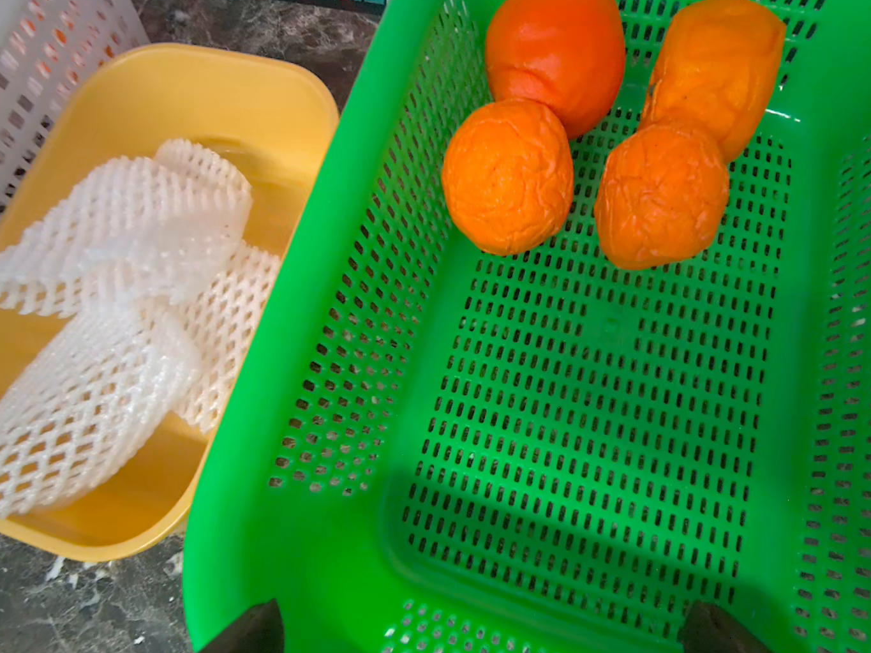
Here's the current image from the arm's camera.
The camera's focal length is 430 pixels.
closer object to fingertips the yellow plastic tray located at <253, 106> vs the green basket located at <529, 449>	green basket
TCP lateral offset to the white basket located at <48, 31> (centimetres; use signs: + is right)	-23.0
the white basket located at <48, 31> approach depth from fingertips (centimetres)	21.4
